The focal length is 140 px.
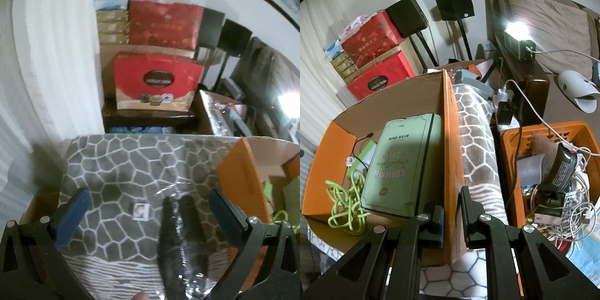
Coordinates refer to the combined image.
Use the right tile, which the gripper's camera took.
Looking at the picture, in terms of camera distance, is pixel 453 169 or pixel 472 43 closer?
pixel 453 169

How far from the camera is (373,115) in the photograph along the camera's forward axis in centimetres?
27.0

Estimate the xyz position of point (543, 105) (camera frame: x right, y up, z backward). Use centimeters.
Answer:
(27.0, 13.2, -33.2)

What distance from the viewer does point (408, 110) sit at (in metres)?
0.266

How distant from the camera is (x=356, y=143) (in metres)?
0.318

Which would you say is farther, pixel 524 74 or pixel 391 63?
pixel 391 63

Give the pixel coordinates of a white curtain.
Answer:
(302,69)

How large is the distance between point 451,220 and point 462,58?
43.95 inches

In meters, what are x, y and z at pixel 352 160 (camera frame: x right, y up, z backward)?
(-0.235, -0.024, -0.282)

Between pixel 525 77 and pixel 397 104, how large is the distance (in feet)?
1.061

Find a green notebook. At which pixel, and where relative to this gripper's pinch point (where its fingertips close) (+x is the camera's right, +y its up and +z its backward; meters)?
[401,166], offset (-0.053, 0.024, -0.007)

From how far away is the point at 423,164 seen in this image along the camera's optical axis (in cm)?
13.3

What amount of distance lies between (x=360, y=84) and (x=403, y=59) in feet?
0.805

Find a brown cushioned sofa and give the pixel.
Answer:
[572, 35]

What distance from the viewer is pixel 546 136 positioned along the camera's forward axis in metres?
0.270

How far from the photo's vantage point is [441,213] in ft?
0.283

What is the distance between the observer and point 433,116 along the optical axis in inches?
6.58

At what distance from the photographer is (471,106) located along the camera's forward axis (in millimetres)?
267

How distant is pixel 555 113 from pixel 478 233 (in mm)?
531

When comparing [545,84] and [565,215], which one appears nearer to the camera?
[565,215]
